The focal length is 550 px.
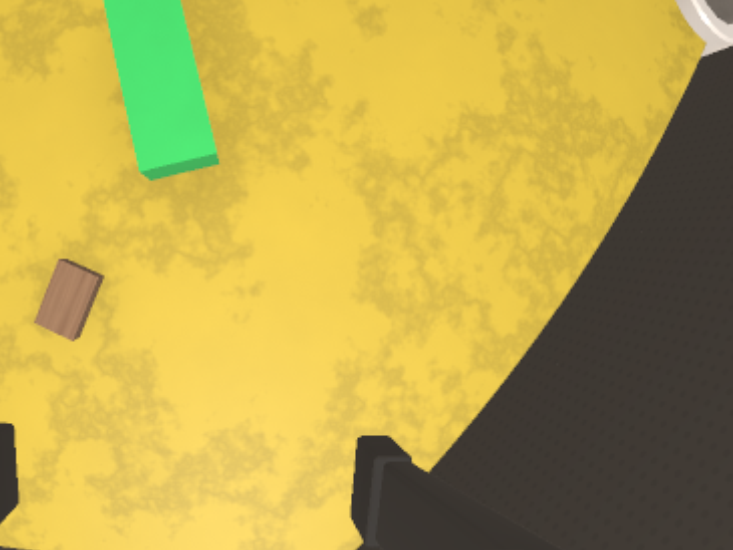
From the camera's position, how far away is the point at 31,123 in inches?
10.81

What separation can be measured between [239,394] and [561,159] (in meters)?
0.260

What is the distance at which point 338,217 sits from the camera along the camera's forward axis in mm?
321

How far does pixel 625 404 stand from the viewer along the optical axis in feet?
1.950

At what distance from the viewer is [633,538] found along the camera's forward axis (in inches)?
17.68

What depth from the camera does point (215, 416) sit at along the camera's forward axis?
0.309 m

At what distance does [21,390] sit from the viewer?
0.280 meters

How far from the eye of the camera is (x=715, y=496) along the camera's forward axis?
40.6cm

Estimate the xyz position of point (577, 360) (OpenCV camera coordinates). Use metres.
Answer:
(0.302, 0.113, 0.732)

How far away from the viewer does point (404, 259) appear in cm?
33.1

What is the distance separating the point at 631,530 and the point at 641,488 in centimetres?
4.7

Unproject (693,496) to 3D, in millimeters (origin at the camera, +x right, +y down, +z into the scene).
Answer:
(321, 193, 427)
